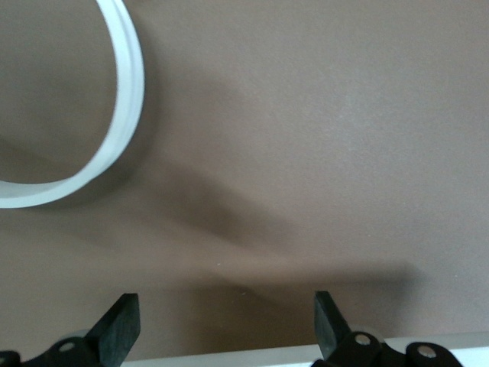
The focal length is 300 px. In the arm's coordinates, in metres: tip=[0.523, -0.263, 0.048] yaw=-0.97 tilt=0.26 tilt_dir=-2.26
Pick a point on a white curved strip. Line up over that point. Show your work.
White curved strip: at (16, 195)
Spot straight below the gripper: (227, 247)
Offset right in the image ≈ -0.123 m
Offset up in the image ≈ 0.052 m
Image right, in the arm's axes = (cos(yaw), sin(yaw)) = (cos(-0.97), sin(-0.97)) = (0.565, -0.825)
Image up, in the arm's axes = (-sin(yaw), cos(yaw)) = (0.825, 0.565)
Move = offset right × image right + offset up × image up = -0.123 × (0.565, -0.825) + 0.052 × (0.825, 0.565) = (-0.027, 0.131) m
New position = tip + move = (0.523, -0.263) + (-0.027, 0.131) = (0.496, -0.132) m
Length of the move = √((-0.027)² + 0.131²) = 0.134 m
Already lined up (within 0.02 m)? 0.134 ≥ 0.02, so no
